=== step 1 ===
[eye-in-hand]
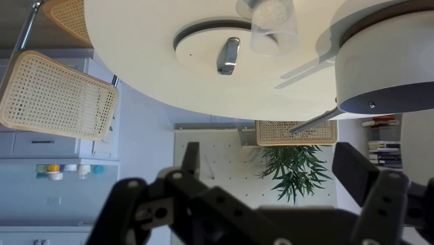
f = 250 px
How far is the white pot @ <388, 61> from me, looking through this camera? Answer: Approximately 0.34 m
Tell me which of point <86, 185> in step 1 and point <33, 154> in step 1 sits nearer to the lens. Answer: Point <33, 154> in step 1
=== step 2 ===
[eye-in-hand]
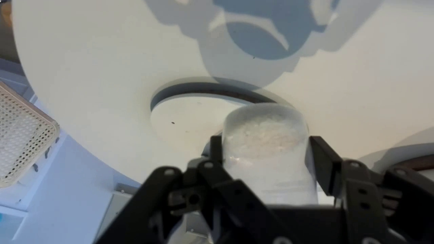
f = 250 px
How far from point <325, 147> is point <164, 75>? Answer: Approximately 0.17 m
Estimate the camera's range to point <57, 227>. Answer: Approximately 1.93 m
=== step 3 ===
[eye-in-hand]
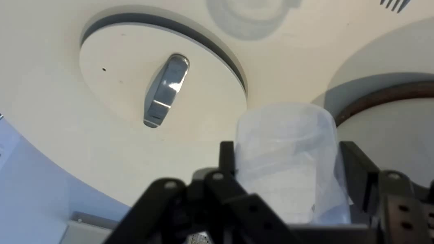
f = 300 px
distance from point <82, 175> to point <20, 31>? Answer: Approximately 0.45 m
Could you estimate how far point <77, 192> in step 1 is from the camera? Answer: Approximately 2.33 m
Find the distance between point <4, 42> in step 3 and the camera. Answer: Approximately 0.37 m
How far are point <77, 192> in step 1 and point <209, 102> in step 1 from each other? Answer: Approximately 2.08 m
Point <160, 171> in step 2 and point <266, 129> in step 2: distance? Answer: Approximately 0.07 m
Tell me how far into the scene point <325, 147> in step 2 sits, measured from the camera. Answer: Approximately 0.14 m
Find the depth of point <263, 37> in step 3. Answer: Approximately 0.28 m
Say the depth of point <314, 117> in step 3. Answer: Approximately 0.17 m
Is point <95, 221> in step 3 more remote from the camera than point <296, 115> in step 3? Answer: Yes
